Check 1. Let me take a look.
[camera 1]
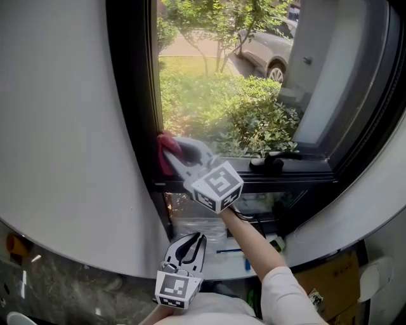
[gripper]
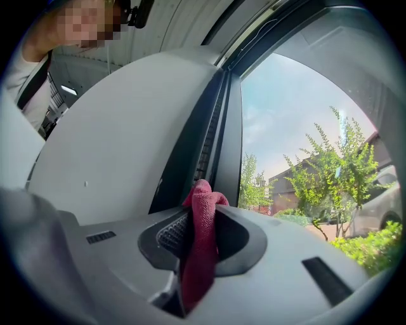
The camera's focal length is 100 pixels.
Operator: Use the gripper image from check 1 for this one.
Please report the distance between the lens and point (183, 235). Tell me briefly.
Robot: The depth is 7.5 centimetres.
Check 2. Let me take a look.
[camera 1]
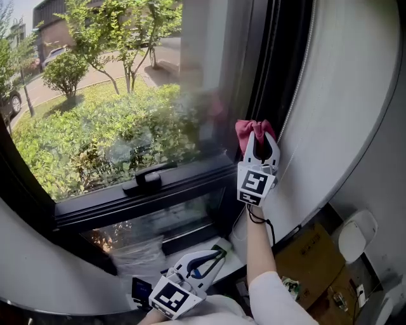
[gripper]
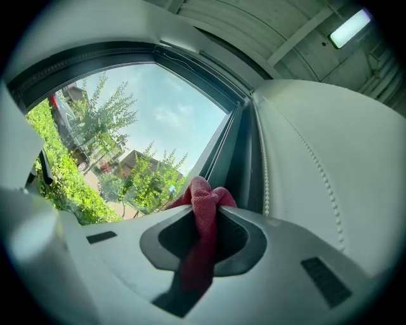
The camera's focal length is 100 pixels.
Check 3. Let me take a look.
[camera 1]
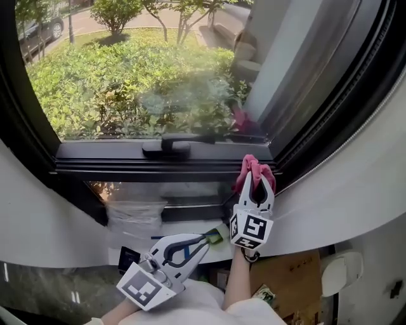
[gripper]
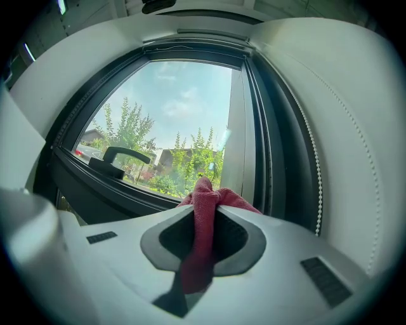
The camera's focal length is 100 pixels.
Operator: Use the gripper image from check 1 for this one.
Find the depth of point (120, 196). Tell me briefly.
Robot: Looks like 10.3 centimetres.
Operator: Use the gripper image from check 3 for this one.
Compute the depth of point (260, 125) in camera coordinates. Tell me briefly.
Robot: That's 19.2 centimetres.
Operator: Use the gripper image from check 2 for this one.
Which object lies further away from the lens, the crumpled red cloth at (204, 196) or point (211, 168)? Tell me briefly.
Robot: Point (211, 168) is further.
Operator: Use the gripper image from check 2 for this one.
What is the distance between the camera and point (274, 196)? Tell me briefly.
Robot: It's about 10.8 centimetres away.
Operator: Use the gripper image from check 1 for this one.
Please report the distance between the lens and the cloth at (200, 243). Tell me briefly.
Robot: Roughly 7.7 centimetres from the viewpoint.
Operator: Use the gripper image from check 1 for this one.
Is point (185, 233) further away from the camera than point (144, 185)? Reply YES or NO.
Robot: NO
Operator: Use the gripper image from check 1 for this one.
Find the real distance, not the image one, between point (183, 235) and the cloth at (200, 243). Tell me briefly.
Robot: Looks like 2.0 centimetres.
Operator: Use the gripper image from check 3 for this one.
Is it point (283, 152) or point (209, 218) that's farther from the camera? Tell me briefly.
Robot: Point (283, 152) is farther.
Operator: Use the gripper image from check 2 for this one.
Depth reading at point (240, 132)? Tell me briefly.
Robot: Looks like 25.5 centimetres.
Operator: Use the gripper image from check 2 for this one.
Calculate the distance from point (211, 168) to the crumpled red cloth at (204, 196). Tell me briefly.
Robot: Around 8.2 centimetres.
